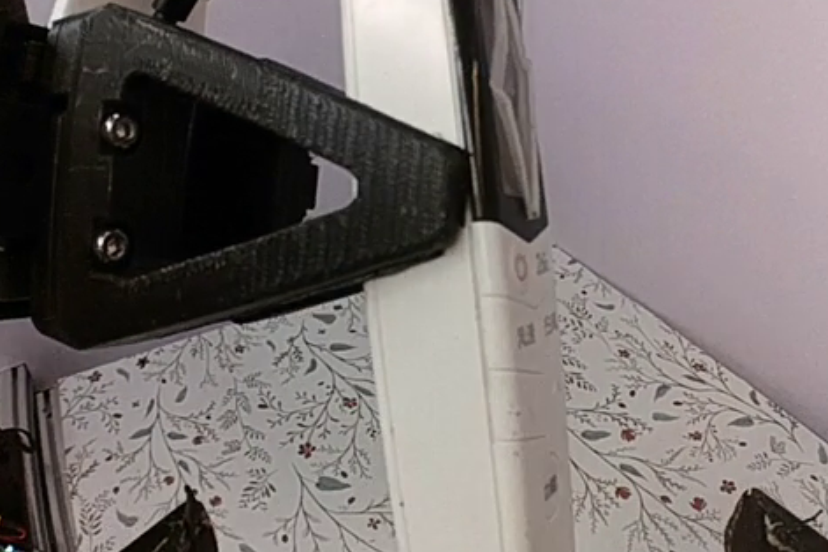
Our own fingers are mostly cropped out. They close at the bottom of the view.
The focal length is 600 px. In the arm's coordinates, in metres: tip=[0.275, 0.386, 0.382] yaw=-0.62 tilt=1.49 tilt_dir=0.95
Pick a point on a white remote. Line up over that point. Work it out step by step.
White remote: pixel (463, 322)
Where the gripper would land: (471, 536)
Offset right in the picture ≈ -0.002 m
Offset up in the picture ≈ 0.015 m
Picture right, in the arm's axes = (cos(yaw), sin(yaw)) = (cos(-0.62), sin(-0.62)) = (0.814, -0.581)
Picture up, in the arm's axes = (-sin(yaw), cos(yaw)) = (0.581, 0.814)
Move = offset right × picture right + offset up × picture up = -0.002 × (0.814, -0.581) + 0.015 × (0.581, 0.814) = (0.007, 0.013) m
Target = tip + move = (0.275, 0.386) + (0.007, 0.013) = (0.282, 0.399) m
Length of the move = √(0.007² + 0.013²) = 0.015 m
Lined up before the move (within 0.02 m)? 0.015 < 0.02, so yes
